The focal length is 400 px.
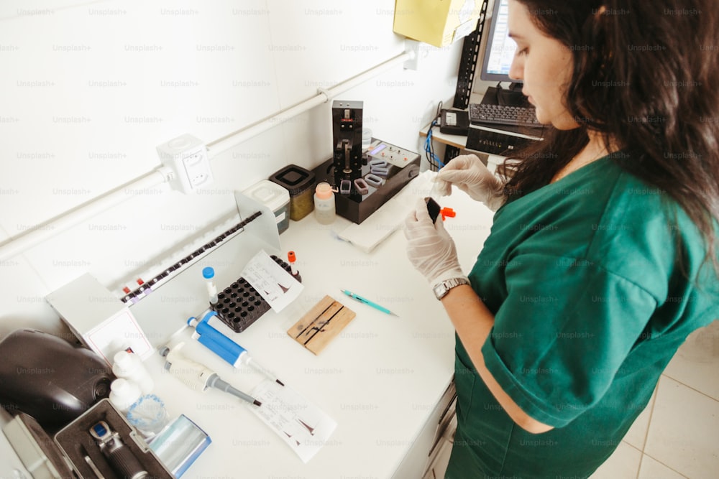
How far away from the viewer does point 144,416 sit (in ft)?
2.50

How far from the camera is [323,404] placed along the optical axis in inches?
33.2

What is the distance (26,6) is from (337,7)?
780mm

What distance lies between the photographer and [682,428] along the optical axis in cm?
162

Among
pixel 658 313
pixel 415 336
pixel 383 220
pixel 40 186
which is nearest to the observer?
pixel 658 313

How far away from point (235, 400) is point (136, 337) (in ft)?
0.84

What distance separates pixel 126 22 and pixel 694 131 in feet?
3.10

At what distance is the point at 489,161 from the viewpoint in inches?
66.4

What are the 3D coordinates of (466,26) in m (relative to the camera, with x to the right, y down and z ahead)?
(0.40, -0.80, 1.48)

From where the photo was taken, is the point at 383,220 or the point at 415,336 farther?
the point at 383,220

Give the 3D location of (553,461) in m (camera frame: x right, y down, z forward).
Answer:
(0.43, 0.50, 0.88)

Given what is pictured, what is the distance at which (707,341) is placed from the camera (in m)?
1.87

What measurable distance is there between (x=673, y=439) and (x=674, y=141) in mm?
1654

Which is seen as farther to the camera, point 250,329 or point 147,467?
point 250,329

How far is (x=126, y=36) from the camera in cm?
75

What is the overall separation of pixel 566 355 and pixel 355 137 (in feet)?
2.92

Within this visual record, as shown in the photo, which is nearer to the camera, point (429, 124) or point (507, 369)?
point (507, 369)

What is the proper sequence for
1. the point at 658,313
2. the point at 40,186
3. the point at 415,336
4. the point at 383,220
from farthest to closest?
the point at 383,220 > the point at 415,336 > the point at 40,186 > the point at 658,313

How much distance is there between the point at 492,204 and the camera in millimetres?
1205

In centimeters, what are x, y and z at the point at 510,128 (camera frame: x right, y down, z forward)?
(63, -47, 167)

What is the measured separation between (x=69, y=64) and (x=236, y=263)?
1.93 feet

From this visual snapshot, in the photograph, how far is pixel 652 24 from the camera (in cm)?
48

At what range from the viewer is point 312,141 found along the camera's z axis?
1338 millimetres
